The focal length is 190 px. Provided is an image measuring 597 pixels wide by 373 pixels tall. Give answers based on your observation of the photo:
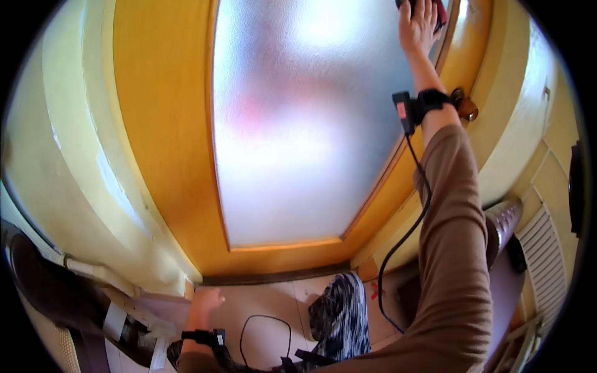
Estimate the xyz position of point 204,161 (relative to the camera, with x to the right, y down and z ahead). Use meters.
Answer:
(-0.169, -0.052, 0.338)

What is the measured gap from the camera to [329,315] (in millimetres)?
464

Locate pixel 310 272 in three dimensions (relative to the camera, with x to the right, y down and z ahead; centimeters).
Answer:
(9.1, 43.1, 91.5)

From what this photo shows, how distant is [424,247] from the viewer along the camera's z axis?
190 mm

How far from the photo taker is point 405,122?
0.804ft

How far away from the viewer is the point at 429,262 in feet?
0.57

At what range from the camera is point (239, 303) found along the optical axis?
2.302 feet

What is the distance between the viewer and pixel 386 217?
0.73 metres

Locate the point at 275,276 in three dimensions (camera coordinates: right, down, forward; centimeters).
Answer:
(-8.3, 42.5, 85.5)

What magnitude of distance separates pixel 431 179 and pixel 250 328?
759 millimetres

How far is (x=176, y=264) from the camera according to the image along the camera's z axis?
560 millimetres

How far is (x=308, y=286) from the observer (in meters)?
0.90

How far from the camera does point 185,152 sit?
318 millimetres
